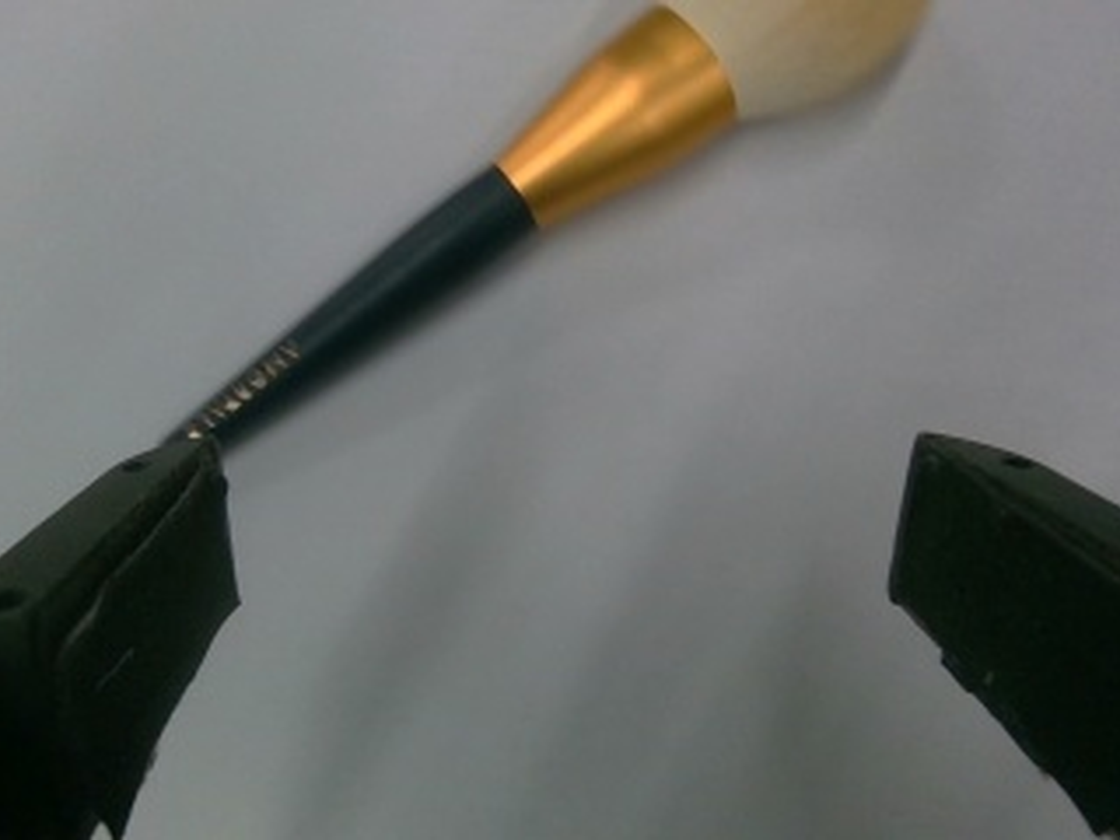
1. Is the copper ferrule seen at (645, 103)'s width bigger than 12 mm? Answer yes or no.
yes
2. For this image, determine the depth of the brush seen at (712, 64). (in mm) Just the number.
146
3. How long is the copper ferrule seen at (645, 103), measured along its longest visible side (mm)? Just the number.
45
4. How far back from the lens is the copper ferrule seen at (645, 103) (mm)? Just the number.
150
